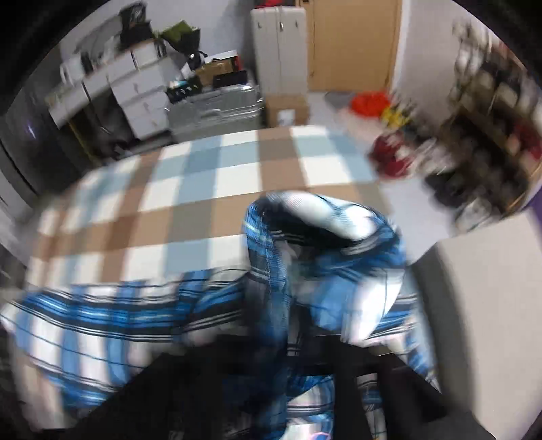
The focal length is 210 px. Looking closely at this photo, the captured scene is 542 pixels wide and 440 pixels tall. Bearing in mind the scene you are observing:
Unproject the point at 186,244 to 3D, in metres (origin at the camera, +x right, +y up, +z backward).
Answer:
(-0.101, -0.014, -0.220)

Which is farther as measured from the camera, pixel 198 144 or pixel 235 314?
pixel 198 144

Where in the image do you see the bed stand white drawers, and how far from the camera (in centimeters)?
(136,95), 77.3 centimeters

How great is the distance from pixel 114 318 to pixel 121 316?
1.1 cm

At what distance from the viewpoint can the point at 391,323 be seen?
6.32 inches

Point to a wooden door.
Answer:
(352, 44)

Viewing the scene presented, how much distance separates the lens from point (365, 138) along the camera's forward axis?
983 mm

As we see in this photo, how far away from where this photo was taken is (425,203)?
2.470 ft

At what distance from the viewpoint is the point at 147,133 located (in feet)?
3.325

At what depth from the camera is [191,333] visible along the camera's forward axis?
0.166 m

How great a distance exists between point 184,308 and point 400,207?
0.853 m

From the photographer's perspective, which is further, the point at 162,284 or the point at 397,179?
the point at 397,179

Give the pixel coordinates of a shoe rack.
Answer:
[491, 118]

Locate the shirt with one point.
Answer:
(322,271)

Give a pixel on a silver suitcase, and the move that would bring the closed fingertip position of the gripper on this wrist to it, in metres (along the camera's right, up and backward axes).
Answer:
(217, 108), offset (-0.269, 0.598, -0.672)

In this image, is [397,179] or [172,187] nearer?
[172,187]

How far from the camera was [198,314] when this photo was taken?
0.176 metres

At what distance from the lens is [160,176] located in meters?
0.291

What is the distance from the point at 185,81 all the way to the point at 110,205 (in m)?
0.788

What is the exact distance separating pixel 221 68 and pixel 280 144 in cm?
84.3

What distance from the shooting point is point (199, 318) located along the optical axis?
174 millimetres

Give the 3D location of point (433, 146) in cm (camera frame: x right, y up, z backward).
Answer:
(86.4, 47.8, -83.9)
